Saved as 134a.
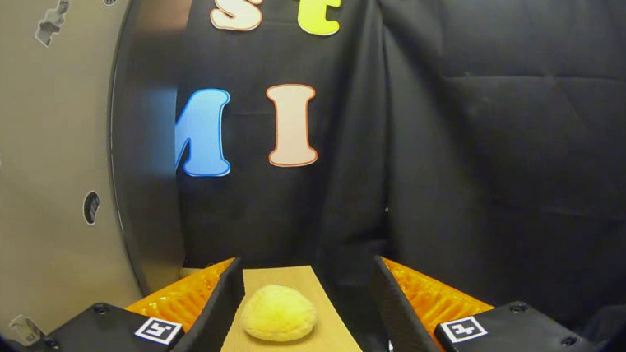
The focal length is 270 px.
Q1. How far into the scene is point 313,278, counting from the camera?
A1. The camera's distance to point 313,278 comes out to 74.7 cm.

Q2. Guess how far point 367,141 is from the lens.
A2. Looking through the camera, point 367,141 is about 82.2 cm away.

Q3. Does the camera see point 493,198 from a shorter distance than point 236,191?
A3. Yes

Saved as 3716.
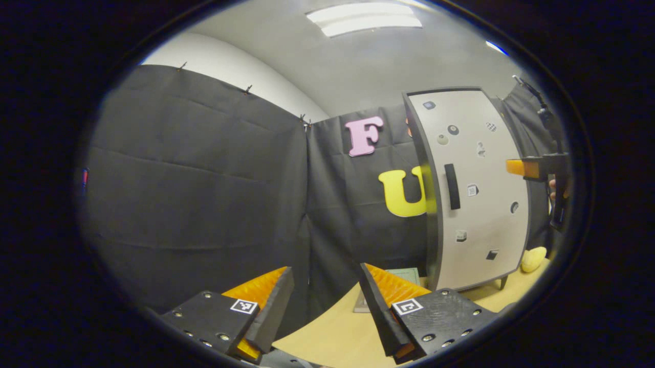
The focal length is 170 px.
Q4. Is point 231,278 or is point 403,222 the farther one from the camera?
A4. Between point 403,222 and point 231,278, the one that lies farther from the camera is point 403,222.

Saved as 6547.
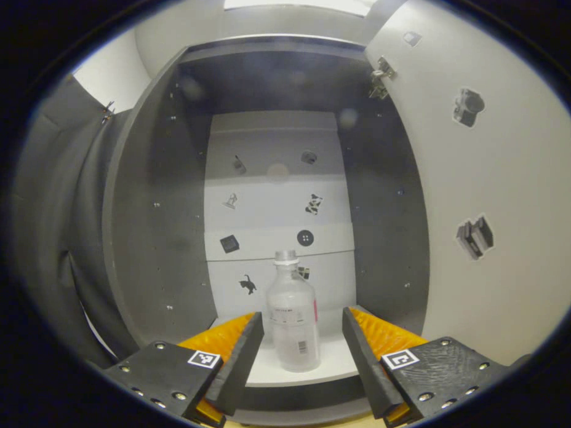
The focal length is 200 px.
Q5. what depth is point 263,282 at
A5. Point 263,282 lies at roughly 8.7 cm from the camera.

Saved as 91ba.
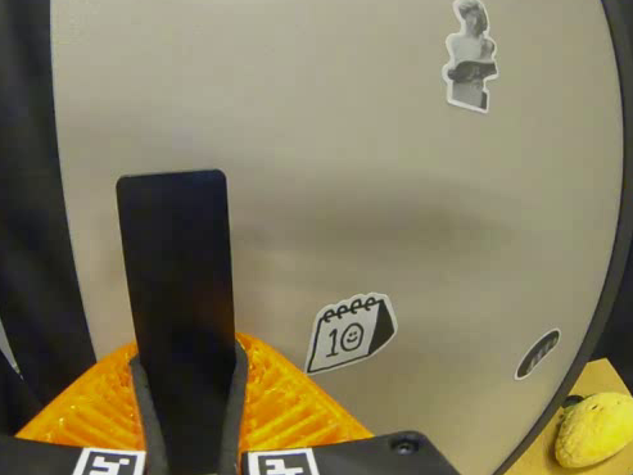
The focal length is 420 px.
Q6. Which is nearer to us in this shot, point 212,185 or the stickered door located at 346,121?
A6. Weighing point 212,185 against the stickered door located at 346,121 for camera distance, the nearer is point 212,185.

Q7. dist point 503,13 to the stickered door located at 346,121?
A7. The distance separating point 503,13 and the stickered door located at 346,121 is roughly 13.2 cm.

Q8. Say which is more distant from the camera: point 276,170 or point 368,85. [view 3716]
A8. Measured from the camera, the farther of point 276,170 and point 368,85 is point 368,85.

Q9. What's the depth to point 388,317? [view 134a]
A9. Along the camera's viewing axis, point 388,317 is 10.8 cm out.

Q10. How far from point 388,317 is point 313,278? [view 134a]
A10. Measured in 3D, the distance from point 313,278 to point 388,317 is 69.7 cm.

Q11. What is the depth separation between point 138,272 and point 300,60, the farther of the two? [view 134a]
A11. The depth offset of point 300,60 relative to point 138,272 is 44.4 cm.

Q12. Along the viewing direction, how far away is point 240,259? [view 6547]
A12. Seen from the camera, point 240,259 lies at a depth of 8.8 cm.

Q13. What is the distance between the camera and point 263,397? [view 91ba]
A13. The depth of point 263,397 is 10.7 cm.

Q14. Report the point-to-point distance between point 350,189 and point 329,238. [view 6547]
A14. The actual distance between point 350,189 and point 329,238 is close to 2.9 cm.

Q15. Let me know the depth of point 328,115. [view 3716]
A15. The distance between the lens and point 328,115 is 302.3 cm.

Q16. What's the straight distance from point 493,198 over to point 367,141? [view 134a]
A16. The Euclidean distance from point 493,198 to point 367,141 measures 44.0 cm.

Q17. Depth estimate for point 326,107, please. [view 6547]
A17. The distance from the camera to point 326,107 is 9.7 cm.

